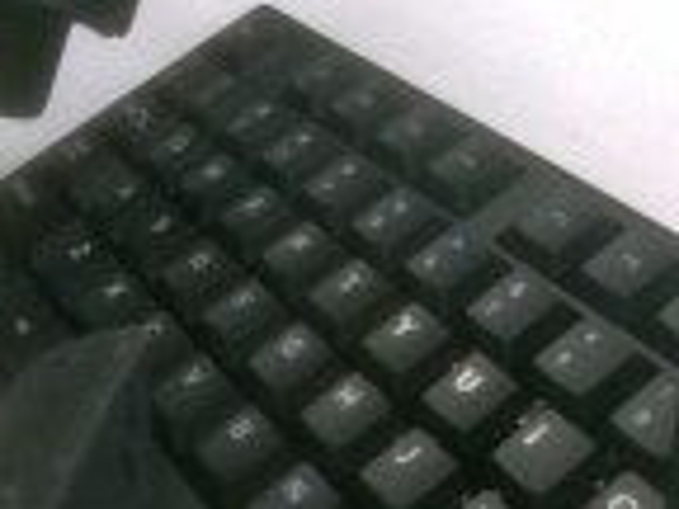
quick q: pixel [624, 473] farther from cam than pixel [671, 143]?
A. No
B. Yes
A. No
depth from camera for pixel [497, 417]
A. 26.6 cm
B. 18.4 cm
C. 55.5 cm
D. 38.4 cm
B. 18.4 cm
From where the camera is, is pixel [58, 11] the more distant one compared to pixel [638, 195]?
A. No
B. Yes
A. No
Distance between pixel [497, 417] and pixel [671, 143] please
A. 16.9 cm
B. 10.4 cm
B. 10.4 cm
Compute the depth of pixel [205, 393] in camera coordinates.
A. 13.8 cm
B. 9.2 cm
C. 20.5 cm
C. 20.5 cm
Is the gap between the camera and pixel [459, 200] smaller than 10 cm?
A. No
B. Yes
A. No
